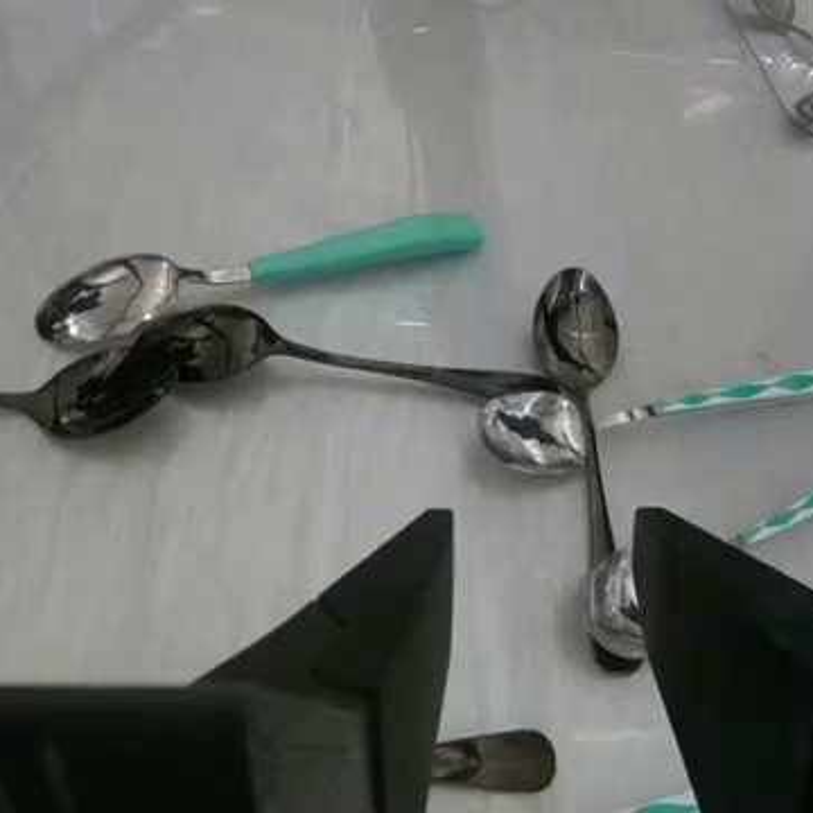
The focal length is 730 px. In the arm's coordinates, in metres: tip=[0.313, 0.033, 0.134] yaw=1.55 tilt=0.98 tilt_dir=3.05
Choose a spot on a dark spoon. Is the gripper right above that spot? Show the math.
Dark spoon: pixel (114, 382)
Spot straight below the gripper: (455, 737)
Offset right in the picture ≈ -0.126 m
Offset up in the picture ≈ 0.109 m
Picture right, in the arm's axes = (cos(yaw), sin(yaw)) = (cos(1.55), sin(1.55)) = (0.021, 1.000)
Picture up, in the arm's axes = (-sin(yaw), cos(yaw)) = (-1.000, 0.021)
Move = offset right × picture right + offset up × picture up = -0.126 × (0.021, 1.000) + 0.109 × (-1.000, 0.021) = (-0.112, -0.124) m
Target = tip + move = (0.313, 0.033) + (-0.112, -0.124) = (0.201, -0.091) m
Distance to move = √((-0.112)² + (-0.124)²) = 0.167 m
Lined up (within 0.02 m)? 0.167 ≥ 0.02, so no
